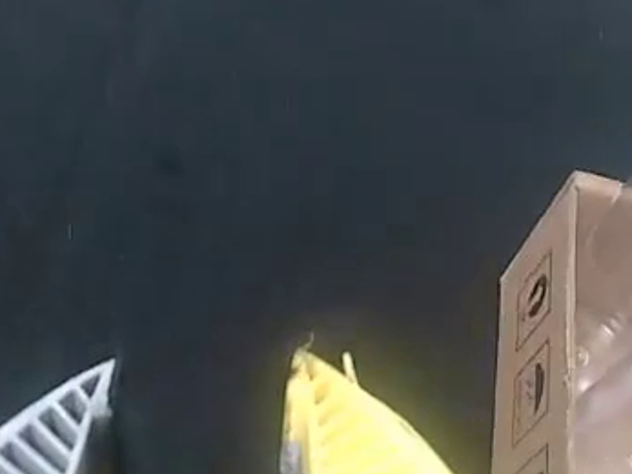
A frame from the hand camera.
- nearest pick (the spot at pixel (172, 340), the spot at pixel (244, 179)): The spot at pixel (172, 340)
- camera depth of the spot at pixel (50, 329): 11 inches
- the spot at pixel (343, 254) depth from viewpoint: 13 inches
- the spot at pixel (503, 24) or the spot at pixel (13, 356) in front: The spot at pixel (13, 356)
- depth of the spot at pixel (623, 64): 17 inches
- real distance the spot at pixel (244, 179) to the spot at pixel (503, 24): 7 inches
